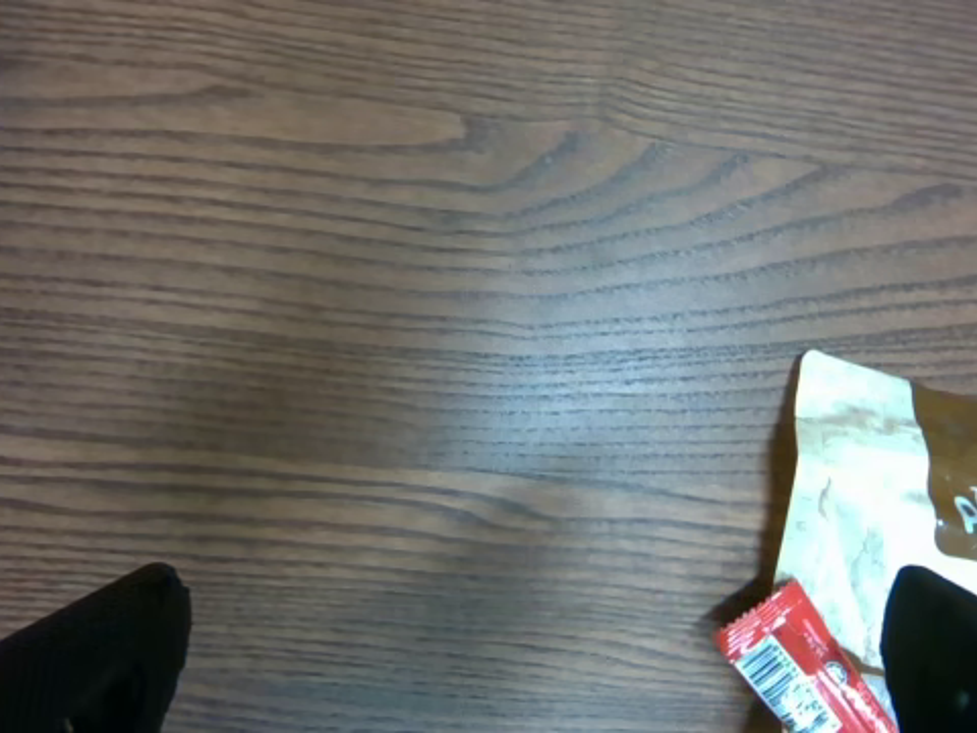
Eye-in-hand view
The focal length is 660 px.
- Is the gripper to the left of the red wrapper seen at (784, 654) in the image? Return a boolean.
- true
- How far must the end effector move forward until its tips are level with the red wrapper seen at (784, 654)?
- 0.079m
